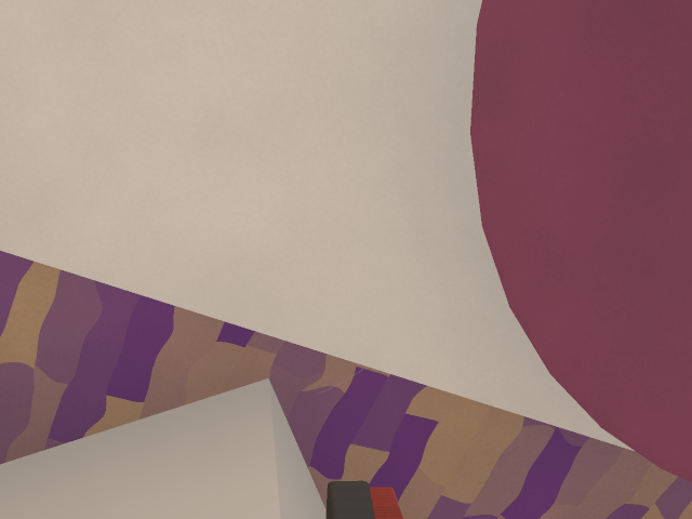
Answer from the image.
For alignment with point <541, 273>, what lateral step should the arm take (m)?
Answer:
0.075m right.
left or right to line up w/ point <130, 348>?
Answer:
Left.
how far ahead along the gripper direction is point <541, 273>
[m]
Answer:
~0.065m.
